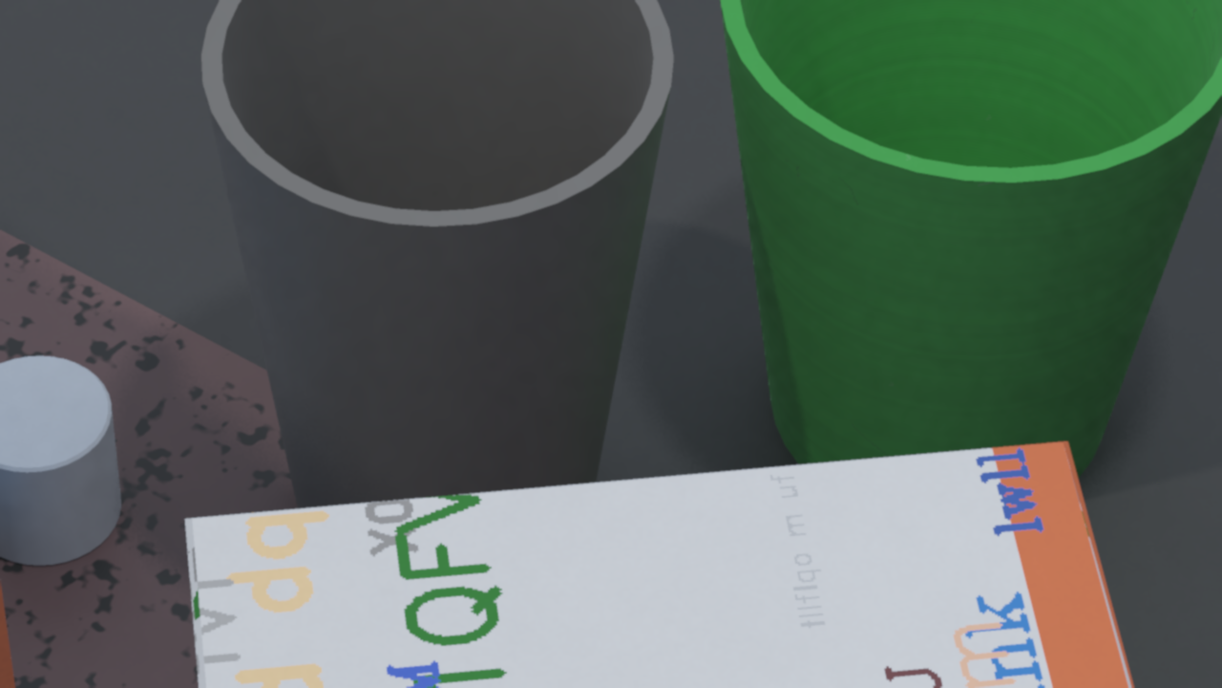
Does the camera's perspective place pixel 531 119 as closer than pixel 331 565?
No

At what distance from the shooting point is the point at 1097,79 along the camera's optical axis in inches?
27.18

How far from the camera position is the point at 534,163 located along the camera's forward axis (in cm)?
67.3

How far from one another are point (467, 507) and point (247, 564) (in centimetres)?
2.5

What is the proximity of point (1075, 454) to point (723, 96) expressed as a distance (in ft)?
0.36

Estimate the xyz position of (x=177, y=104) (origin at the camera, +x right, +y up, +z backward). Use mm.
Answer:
(-78, 43, -759)

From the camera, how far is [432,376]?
2.065 ft

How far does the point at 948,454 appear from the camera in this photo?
473 millimetres

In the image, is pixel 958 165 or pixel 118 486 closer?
pixel 958 165

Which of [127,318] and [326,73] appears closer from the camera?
[326,73]

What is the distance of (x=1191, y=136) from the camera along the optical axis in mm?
631

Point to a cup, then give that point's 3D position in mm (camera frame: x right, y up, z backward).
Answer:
[447,297], at (-24, 7, -614)

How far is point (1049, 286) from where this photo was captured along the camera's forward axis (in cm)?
64.2

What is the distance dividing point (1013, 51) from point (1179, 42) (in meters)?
0.04

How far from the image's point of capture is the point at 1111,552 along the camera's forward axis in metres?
0.69

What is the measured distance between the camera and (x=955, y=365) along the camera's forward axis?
65.7 centimetres

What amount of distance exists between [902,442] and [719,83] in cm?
11.1

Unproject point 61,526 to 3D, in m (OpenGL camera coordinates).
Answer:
(-0.088, -0.029, -0.678)
